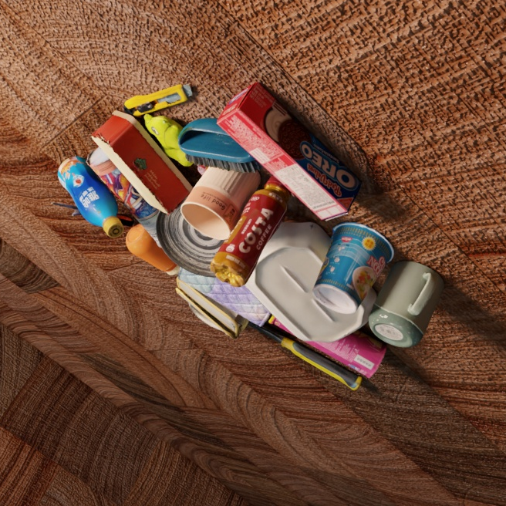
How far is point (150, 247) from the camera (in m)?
1.392
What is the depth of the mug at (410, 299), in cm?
103.1
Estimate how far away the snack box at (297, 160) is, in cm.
93.1
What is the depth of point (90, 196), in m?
1.209
